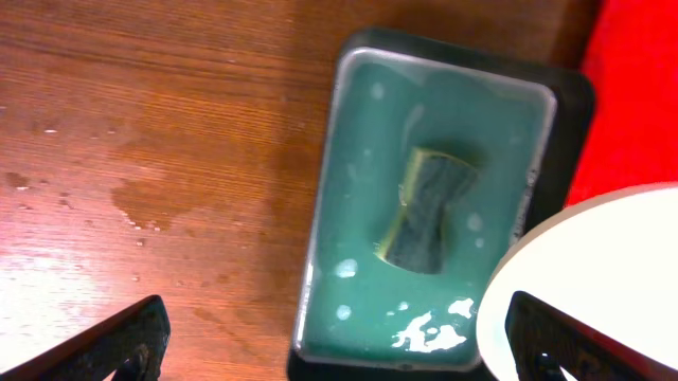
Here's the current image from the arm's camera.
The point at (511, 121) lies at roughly 27 cm from the camera.
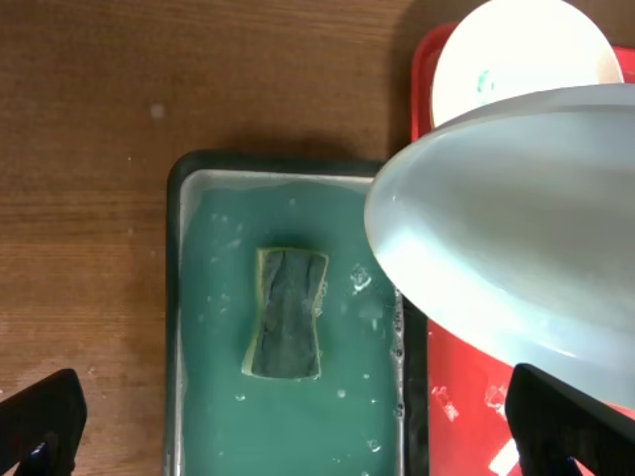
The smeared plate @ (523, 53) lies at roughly 40 cm from the camera.
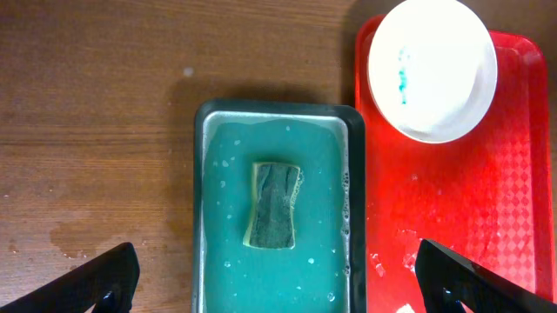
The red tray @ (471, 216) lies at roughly 39 cm from the camera.
